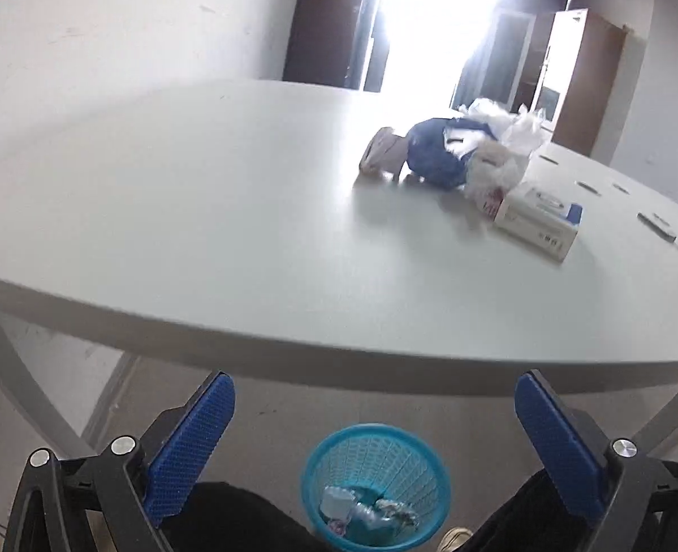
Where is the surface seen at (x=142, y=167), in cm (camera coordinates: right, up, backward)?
(-20.4, 11.0, -30.5)

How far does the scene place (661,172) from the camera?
1.80m

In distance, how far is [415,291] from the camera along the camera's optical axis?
0.649ft

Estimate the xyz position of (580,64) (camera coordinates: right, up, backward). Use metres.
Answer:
(1.751, 1.614, -1.766)

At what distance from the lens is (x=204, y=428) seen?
0.10 metres

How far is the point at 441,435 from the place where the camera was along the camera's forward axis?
0.90m

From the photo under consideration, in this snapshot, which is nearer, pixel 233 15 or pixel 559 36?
pixel 233 15

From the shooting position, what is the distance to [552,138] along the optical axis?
2145 mm

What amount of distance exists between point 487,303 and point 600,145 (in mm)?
2865

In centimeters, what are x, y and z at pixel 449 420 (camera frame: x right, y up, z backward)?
(32.4, -43.4, -93.7)

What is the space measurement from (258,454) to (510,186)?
0.82 metres

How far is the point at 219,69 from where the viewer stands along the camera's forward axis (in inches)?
46.74

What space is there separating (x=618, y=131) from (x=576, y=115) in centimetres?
36.6

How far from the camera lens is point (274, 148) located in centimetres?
39.1

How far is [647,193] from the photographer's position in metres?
0.95

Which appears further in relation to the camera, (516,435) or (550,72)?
(550,72)

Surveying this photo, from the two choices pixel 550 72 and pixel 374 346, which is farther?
pixel 550 72

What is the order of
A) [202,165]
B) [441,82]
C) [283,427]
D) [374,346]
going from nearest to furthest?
[374,346] < [202,165] < [283,427] < [441,82]

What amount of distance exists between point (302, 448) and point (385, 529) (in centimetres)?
30.6

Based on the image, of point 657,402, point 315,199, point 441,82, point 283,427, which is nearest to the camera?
point 315,199

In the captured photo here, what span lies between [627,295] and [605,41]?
2.85 m

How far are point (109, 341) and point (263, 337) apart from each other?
0.10 meters

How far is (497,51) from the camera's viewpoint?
8.651 feet
